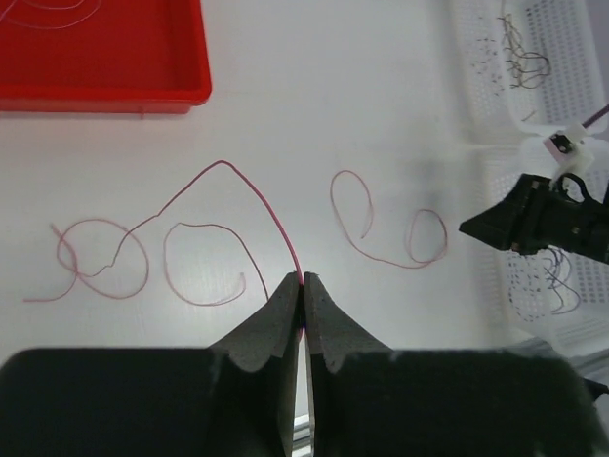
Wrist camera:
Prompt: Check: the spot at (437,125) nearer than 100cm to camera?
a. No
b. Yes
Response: b. Yes

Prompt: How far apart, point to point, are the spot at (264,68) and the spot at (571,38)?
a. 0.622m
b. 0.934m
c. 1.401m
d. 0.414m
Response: a. 0.622m

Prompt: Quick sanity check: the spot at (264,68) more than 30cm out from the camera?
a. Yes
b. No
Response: a. Yes

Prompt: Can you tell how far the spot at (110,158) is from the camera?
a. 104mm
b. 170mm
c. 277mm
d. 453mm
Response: d. 453mm

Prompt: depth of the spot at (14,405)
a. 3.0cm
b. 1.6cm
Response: a. 3.0cm

